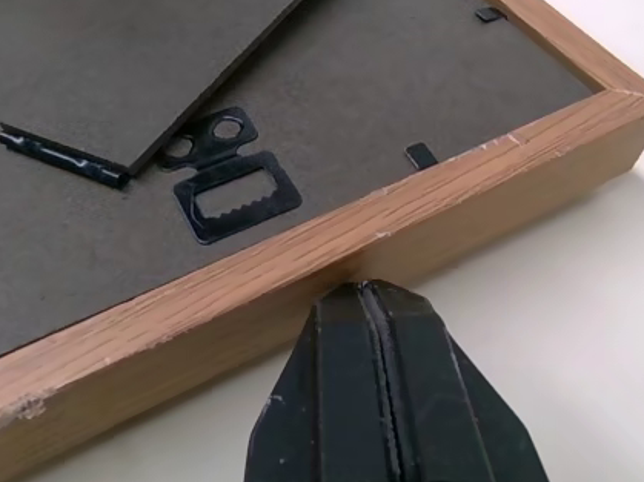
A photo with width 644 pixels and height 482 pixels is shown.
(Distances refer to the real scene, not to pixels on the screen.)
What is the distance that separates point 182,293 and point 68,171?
0.125 ft

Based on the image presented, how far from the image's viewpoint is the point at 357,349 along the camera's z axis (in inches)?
2.91

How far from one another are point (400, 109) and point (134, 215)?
5.5 centimetres

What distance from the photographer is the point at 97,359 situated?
8.6 centimetres

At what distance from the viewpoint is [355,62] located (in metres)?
0.130

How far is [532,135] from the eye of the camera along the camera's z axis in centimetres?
11.4

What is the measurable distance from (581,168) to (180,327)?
0.083m

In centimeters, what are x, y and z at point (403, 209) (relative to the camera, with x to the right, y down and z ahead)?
(1.4, -0.5, 10.3)

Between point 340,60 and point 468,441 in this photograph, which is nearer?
point 468,441

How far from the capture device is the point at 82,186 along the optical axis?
0.109 m

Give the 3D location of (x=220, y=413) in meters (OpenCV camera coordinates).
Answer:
(-0.018, 0.030, 0.106)

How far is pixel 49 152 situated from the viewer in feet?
0.365

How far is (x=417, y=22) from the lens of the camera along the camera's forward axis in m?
0.137

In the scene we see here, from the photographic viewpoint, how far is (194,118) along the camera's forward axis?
0.120 meters

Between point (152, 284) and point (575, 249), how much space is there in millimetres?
86

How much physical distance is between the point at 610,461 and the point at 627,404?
0.011 metres

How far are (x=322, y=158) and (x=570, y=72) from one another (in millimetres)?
57

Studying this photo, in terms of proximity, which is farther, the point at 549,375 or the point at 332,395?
the point at 549,375

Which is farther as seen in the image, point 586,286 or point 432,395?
point 586,286

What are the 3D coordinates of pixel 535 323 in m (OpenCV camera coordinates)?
(0.041, 0.016, 0.117)

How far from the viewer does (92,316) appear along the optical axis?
0.304ft
